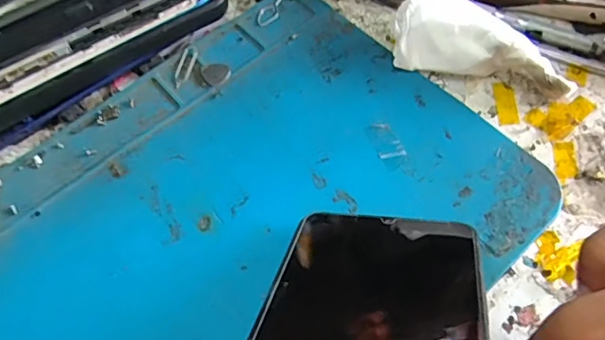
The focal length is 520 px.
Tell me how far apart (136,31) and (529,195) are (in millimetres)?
206

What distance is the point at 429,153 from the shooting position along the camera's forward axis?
0.241m

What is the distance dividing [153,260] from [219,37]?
0.130 meters

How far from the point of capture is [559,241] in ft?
0.698

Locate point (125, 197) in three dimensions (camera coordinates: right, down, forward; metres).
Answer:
(-0.081, 0.012, 0.252)

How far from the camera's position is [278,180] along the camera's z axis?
0.244m

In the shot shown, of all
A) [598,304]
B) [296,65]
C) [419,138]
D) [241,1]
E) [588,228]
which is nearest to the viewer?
[598,304]

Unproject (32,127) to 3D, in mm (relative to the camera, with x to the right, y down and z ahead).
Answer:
(-135, -22, 277)

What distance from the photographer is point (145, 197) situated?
250 mm

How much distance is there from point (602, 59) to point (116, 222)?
9.97 inches

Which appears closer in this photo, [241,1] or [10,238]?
[10,238]

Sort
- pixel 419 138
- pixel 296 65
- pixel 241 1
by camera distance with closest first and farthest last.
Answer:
pixel 419 138, pixel 296 65, pixel 241 1

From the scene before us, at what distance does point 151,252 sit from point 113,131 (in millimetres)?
71

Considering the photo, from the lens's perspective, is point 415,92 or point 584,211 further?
point 415,92

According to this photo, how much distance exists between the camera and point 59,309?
23.0cm

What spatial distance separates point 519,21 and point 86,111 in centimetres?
23.2

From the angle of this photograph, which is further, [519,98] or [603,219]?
[519,98]

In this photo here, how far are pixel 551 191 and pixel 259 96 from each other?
0.489 ft

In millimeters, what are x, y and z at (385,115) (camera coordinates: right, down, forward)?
(43, -28, 254)

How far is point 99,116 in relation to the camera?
275 millimetres

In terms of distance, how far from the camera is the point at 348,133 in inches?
9.95

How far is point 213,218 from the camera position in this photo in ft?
0.789

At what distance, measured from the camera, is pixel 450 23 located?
0.252m
